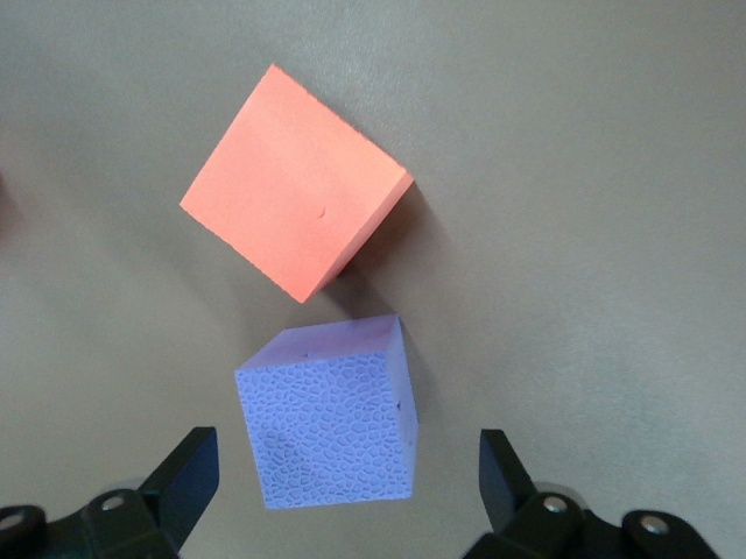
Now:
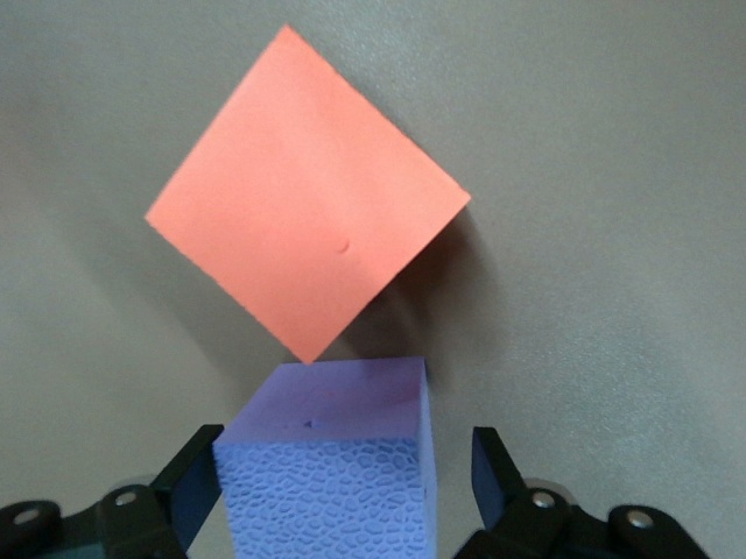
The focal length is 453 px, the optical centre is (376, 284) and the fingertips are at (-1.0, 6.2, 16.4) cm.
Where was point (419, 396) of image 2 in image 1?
[390, 333]
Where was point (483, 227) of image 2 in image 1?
[434, 206]
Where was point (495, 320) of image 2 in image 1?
[451, 279]
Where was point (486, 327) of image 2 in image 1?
[444, 286]
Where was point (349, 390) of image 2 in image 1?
[338, 336]
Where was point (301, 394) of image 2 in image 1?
[301, 342]
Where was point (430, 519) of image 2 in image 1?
[406, 432]
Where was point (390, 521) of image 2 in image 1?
[370, 421]
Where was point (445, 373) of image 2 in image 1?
[416, 326]
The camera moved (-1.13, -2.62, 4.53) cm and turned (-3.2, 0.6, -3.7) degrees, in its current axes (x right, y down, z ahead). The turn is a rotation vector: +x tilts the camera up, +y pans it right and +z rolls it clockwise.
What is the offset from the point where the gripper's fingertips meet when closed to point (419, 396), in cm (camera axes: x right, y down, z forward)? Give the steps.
Match in image 1: (390, 333)
Lens distortion: small
Corrected for the turn = (390, 333) rotated by (3.2, -0.6, 3.7) degrees = (383, 308)
Shift in y = 308 - 396 = -88 px
Pixels from centre = 308 - 284 = 24 px
Depth = (focal length * move down - pixels from centre * move ahead) / shift = (453 * (-2.62) - 24 * 4.53) / (-88) = (-1186.86 - 108.72) / (-88) = -1295.58 / (-88) = 14.7 cm
Right of the camera = (x - centre x) * depth / focal length = (419 - 376) * 14.7 / 453 = 1.4 cm
Down from the camera = (y - centre y) * depth / focal length = (396 - 284) * 14.7 / 453 = 3.6 cm
Offset = (right, down, depth) - fingertips = (1.4, 3.6, 14.7) - (-1.0, 6.2, 16.4) = (2.4, -2.6, -1.7) cm
Between the fingers? no
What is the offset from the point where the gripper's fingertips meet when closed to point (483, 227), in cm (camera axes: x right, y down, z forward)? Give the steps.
Match in image 1: (434, 206)
Lens distortion: small
Corrected for the turn = (434, 206) rotated by (3.2, -0.6, 3.7) degrees = (436, 184)
Shift in x = 436 - 483 = -47 px
Pixels from centre = 436 - 376 = 60 px
Depth = (focal length * move right - pixels from centre * move ahead) / shift = (453 * (-1.13) - 60 * 4.53) / (-47) = (-511.89 - 271.8) / (-47) = -783.69 / (-47) = 16.7 cm
Right of the camera = (x - centre x) * depth / focal length = (483 - 376) * 16.7 / 453 = 3.9 cm
Down from the camera = (y - centre y) * depth / focal length = (227 - 284) * 16.7 / 453 = -2.1 cm
Offset = (right, down, depth) - fingertips = (3.9, -2.1, 16.7) - (-1.0, 6.2, 16.4) = (4.9, -8.3, 0.3) cm
Between the fingers? no
